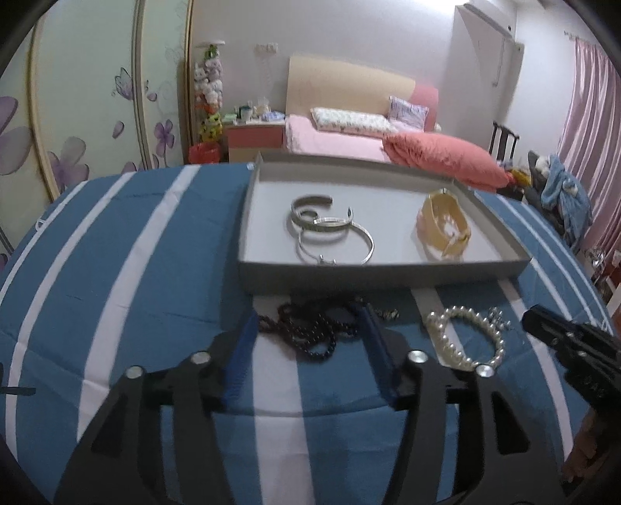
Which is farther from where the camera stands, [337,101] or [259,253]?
[337,101]

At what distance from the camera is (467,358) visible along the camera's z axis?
0.143 m

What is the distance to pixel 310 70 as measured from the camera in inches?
62.11

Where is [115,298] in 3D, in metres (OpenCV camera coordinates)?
(-0.165, 0.038, 0.149)

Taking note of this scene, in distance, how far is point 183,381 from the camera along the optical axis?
2.43 inches

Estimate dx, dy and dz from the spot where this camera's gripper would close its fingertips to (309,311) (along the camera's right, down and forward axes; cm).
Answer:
(0.0, 0.6, 3.5)

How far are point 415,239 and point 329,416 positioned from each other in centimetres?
20.2

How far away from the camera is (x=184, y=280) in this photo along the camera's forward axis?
17.6 cm

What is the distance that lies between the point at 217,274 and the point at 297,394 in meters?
0.114

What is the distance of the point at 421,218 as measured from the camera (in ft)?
0.852

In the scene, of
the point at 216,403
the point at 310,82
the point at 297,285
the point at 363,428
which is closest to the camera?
the point at 216,403

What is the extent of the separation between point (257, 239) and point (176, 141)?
1901 millimetres

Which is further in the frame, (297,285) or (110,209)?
(110,209)

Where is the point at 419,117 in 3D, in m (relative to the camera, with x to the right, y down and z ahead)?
(1.034, -1.278, 1.805)

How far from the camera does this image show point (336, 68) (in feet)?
5.202

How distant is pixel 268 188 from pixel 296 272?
0.167 meters

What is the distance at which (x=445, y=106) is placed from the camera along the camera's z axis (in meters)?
1.877

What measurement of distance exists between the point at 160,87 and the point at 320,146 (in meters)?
1.198

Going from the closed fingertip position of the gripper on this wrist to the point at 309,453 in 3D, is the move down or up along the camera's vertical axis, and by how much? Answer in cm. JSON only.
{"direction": "down", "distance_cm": 7.6}

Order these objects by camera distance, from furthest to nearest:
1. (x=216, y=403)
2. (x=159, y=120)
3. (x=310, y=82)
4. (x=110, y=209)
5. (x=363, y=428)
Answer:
(x=310, y=82) > (x=159, y=120) > (x=110, y=209) > (x=363, y=428) > (x=216, y=403)

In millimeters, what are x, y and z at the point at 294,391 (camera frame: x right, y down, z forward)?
(-9, 83, 126)

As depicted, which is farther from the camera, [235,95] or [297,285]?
[235,95]

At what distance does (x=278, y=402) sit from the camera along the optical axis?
4.71 inches

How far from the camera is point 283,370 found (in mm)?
136

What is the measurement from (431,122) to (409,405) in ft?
8.461

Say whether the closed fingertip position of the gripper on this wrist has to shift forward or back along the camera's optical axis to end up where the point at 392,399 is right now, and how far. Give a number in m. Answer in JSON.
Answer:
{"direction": "back", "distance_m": 0.069}

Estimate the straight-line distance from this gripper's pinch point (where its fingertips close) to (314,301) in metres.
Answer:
0.045
